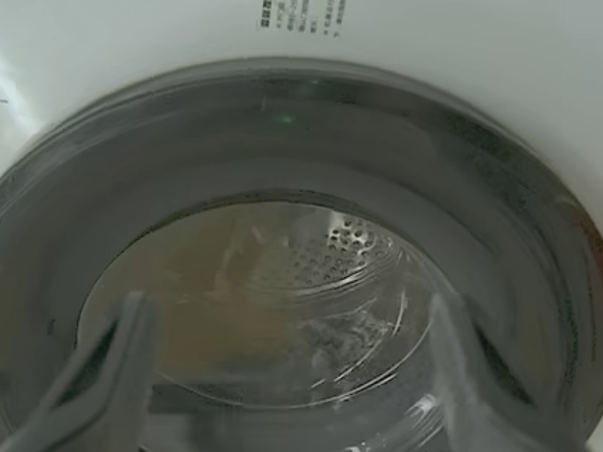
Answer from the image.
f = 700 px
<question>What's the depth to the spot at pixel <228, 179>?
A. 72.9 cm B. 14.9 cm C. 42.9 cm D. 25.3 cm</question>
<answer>C</answer>
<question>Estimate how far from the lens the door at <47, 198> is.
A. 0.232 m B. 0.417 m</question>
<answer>B</answer>
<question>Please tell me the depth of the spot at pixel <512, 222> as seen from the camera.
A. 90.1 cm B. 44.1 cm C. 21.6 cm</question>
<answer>B</answer>
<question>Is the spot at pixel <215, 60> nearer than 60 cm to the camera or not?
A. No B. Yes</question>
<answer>B</answer>
